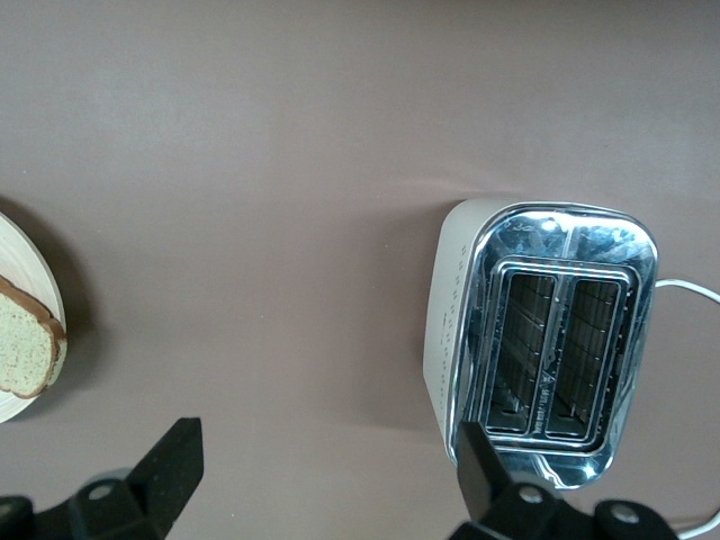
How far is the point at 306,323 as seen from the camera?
0.535 metres

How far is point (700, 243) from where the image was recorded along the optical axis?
20.26 inches

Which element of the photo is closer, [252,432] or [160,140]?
[160,140]

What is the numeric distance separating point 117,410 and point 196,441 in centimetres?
50.6

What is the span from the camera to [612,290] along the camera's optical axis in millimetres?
352

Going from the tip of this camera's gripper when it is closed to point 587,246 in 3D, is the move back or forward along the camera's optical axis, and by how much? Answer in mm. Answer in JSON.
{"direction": "forward", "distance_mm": 171}

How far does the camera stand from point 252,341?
53.9 centimetres

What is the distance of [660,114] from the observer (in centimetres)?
48.7

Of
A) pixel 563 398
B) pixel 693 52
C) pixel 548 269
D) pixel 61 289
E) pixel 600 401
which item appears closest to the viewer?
pixel 548 269

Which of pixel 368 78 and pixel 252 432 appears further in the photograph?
pixel 252 432

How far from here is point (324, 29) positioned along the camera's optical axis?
0.472 metres

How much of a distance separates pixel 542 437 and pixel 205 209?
0.424 meters

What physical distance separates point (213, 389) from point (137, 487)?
46.8 cm

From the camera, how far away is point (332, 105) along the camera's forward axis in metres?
0.487

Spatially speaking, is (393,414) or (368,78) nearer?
(368,78)

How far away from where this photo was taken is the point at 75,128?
0.493 m

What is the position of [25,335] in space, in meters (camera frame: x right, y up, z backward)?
(-0.387, -0.073, -0.494)

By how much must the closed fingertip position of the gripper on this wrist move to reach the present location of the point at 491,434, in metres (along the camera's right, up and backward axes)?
(0.121, -0.080, -0.208)

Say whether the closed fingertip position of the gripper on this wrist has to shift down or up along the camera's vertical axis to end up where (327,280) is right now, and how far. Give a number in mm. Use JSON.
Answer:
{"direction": "up", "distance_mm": 49}

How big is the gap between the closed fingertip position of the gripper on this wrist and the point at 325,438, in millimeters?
431

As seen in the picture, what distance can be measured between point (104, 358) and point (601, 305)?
0.564 m

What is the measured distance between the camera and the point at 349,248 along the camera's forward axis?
1.695 ft

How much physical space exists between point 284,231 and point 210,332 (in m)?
0.157

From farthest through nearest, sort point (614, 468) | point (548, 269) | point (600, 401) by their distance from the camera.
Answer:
point (614, 468), point (600, 401), point (548, 269)

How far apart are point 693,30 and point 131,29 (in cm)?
61.5

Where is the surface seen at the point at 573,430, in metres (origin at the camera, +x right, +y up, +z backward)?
(0.183, -0.138, -0.376)

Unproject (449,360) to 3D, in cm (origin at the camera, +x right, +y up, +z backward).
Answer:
(7.4, -7.6, -37.3)
